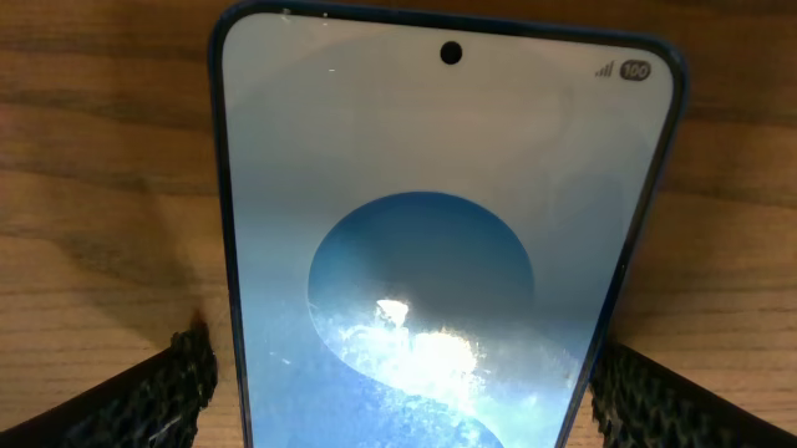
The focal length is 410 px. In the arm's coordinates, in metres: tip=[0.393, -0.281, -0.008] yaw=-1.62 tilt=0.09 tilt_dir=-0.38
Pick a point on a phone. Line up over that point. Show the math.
Phone: pixel (443, 142)
Where the gripper would land: (397, 367)
Error right in the image ≈ 0.007 m
Error up in the image ≈ 0.053 m
Image right, in the arm's axes = (cos(yaw), sin(yaw)) = (cos(-1.62), sin(-1.62)) = (-0.049, -0.999)
Image up, in the arm's axes = (-sin(yaw), cos(yaw)) = (0.999, -0.049)
Move = error right × image right + error up × image up = 0.007 × (-0.049, -0.999) + 0.053 × (0.999, -0.049) = (0.053, -0.010) m
Goal = tip + move = (0.393, -0.281) + (0.053, -0.010) = (0.446, -0.291) m
Length of the move = √(0.053² + (-0.010)²) = 0.054 m
Lined up to begin with (within 0.02 m)? 0.054 ≥ 0.02, so no
